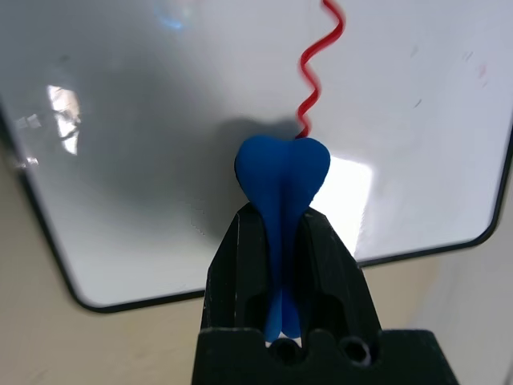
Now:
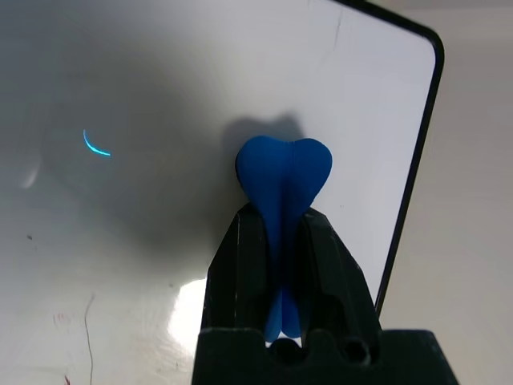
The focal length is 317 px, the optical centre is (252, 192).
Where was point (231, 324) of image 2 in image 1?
on the gripper
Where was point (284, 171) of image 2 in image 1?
moved
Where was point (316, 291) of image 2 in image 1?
on the gripper
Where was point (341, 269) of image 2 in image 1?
on the gripper
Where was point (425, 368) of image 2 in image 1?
on the gripper
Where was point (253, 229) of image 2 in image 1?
on the gripper
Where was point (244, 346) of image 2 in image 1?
on the gripper
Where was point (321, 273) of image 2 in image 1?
on the gripper
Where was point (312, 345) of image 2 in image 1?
on the gripper
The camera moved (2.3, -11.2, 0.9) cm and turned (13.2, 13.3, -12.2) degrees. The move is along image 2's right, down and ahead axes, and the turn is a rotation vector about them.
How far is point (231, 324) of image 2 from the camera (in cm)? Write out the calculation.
Same point in image 1: it moves with the camera, so can't triangulate
Depth ≈ 7.3 cm
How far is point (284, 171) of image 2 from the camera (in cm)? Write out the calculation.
Same point in image 1: it moved, so can't triangulate
Depth ≈ 11.6 cm
